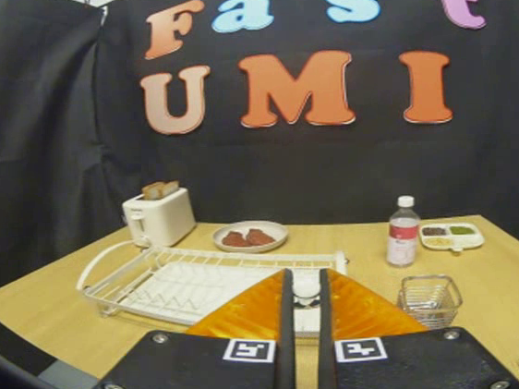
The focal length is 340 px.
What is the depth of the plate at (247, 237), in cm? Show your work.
Physical size ≈ 17.6 cm
Edges: (212, 237), (286, 237)
Size in the image = 286 - 212 = 74 px
Distance from the camera = focal length · physical size / size in the image = 340 · 17.6 / 74 = 80.9 cm
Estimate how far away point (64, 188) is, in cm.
93.3
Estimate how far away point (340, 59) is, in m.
0.721
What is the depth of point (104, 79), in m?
0.878
